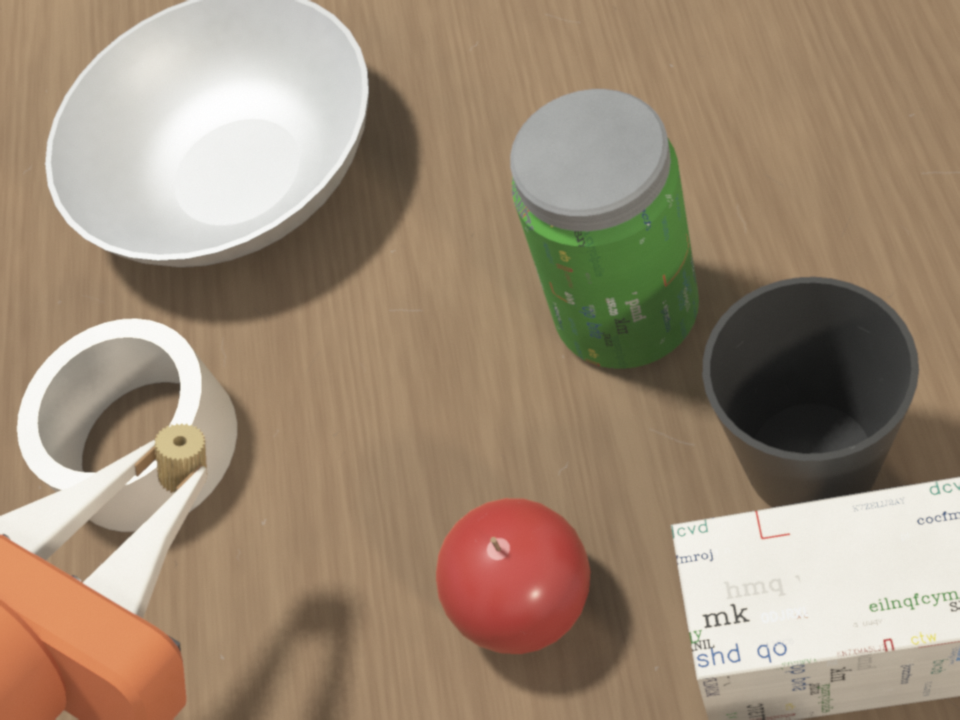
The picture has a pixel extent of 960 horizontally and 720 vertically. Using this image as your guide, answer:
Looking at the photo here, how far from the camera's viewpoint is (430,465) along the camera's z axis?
677mm

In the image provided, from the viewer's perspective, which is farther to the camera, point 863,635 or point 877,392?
point 877,392

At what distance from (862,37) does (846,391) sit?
23.1 centimetres

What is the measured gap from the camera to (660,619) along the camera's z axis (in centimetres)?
61.3

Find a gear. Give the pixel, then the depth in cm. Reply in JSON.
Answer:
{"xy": [178, 454], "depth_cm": 56.5}

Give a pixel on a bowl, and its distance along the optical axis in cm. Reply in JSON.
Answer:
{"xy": [209, 130], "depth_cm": 81.6}

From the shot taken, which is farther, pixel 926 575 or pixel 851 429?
pixel 851 429

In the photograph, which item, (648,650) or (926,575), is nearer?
(926,575)

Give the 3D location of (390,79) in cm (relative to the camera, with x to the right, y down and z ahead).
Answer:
(-5.3, -16.6, 81.0)

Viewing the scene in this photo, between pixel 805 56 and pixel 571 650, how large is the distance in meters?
0.35

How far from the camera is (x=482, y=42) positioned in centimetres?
80.9

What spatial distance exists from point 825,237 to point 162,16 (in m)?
0.40

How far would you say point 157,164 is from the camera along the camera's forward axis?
0.81 metres

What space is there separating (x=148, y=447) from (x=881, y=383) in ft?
1.03

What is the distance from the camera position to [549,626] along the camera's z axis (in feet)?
1.90

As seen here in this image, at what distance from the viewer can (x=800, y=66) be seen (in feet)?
2.46

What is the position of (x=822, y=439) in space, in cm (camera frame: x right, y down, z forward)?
(15.8, 3.7, 63.4)

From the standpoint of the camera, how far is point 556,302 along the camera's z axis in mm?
644

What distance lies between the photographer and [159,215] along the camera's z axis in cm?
78.9
